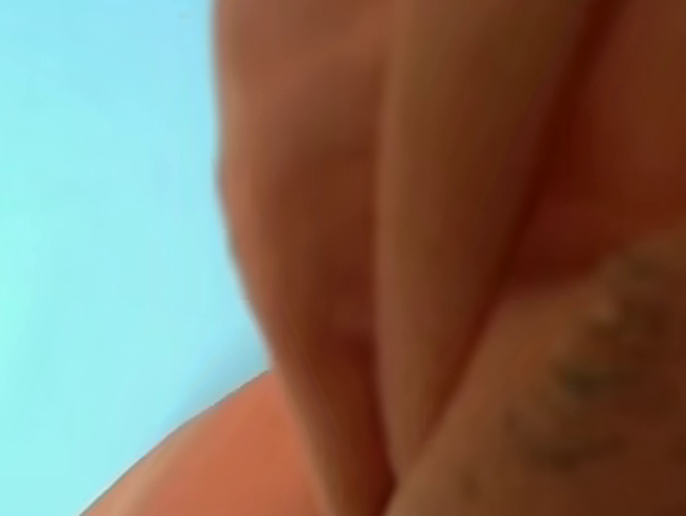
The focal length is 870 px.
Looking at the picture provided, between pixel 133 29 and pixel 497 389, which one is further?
pixel 133 29

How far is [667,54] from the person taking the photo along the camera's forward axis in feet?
0.289

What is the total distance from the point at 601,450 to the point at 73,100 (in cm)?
23.8

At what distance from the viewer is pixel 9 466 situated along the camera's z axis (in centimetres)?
23.7

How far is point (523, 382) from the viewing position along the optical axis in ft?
0.245

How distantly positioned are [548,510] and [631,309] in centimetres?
1.9

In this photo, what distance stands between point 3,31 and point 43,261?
0.090 m

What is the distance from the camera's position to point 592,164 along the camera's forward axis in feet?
0.287

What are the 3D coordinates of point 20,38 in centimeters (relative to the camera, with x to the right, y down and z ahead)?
(-10.5, -7.2, 29.3)

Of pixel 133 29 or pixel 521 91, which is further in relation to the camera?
pixel 133 29

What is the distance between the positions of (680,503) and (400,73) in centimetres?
5.0

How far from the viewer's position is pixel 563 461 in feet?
0.232

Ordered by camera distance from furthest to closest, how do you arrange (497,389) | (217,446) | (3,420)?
(3,420), (217,446), (497,389)

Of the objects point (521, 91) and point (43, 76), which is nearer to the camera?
point (521, 91)

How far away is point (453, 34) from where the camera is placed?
89mm

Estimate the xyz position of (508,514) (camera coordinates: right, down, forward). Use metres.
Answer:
(0.014, 0.022, 0.072)

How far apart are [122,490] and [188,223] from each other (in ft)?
0.318

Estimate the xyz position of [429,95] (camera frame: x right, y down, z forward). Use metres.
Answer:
(0.009, -0.017, 0.089)

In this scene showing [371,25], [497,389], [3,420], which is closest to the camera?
[497,389]

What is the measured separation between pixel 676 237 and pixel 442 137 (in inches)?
1.00

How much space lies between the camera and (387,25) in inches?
3.73

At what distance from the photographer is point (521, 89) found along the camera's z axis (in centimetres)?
8.8

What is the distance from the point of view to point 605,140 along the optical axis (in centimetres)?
8.8
